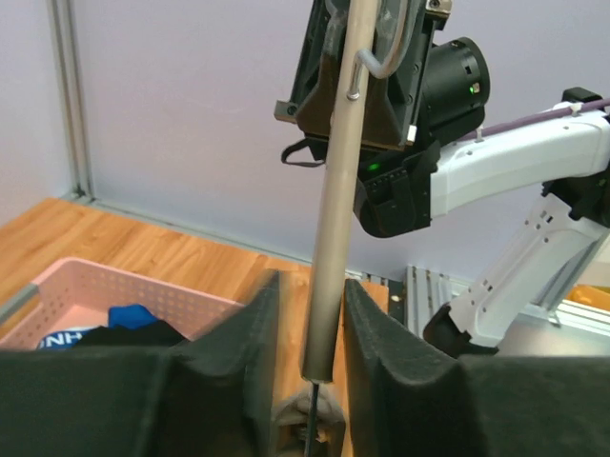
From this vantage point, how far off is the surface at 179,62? 74.9 centimeters
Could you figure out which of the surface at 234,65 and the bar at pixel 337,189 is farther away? the surface at 234,65
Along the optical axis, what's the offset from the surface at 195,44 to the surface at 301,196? 11.1 centimeters
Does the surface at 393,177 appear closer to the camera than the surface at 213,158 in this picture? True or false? true
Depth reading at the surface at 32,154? 77.2 centimeters
